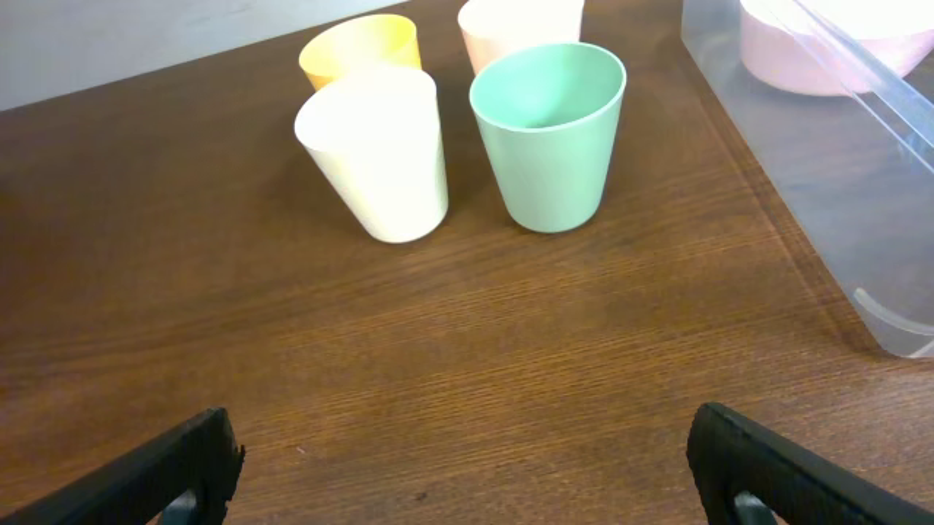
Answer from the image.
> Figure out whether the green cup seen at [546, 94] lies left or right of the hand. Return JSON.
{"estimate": "right"}
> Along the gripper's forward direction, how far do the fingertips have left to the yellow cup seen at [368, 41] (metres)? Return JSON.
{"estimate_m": 0.291}
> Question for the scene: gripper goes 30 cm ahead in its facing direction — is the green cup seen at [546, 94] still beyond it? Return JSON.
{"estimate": false}
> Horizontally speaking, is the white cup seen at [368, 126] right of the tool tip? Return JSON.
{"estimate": false}
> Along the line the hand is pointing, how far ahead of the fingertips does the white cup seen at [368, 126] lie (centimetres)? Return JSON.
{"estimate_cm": 21.8}
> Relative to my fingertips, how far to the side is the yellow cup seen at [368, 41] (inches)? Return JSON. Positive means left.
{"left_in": 2.7}
